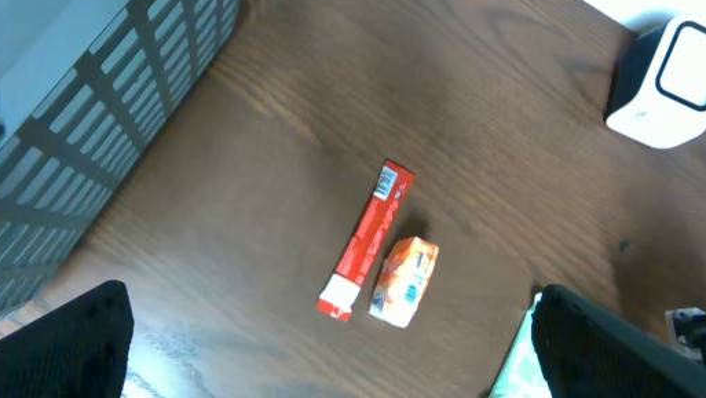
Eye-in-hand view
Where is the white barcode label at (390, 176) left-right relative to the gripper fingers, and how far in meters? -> Right: 0.053 metres.
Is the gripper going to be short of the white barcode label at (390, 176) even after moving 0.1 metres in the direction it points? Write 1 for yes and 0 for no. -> 1
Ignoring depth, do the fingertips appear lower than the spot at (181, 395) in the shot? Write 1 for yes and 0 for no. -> 0.
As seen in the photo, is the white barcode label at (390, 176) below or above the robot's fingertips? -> Above.
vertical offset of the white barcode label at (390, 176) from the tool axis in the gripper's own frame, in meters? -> Down: 0.148 metres.
